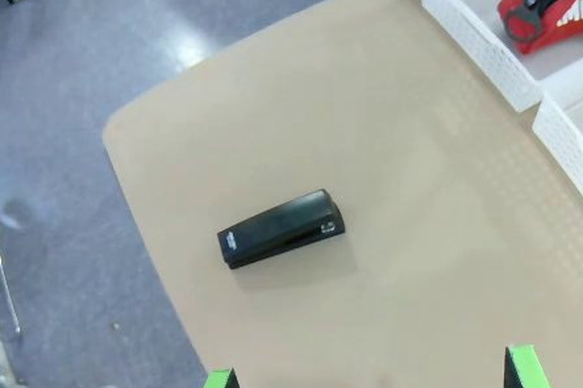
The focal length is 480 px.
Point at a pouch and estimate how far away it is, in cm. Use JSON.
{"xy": [571, 11], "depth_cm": 47.2}
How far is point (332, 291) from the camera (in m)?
0.455
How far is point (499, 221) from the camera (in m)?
0.468
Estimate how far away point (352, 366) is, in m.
0.433
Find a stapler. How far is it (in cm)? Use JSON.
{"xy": [283, 229], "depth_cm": 43.0}
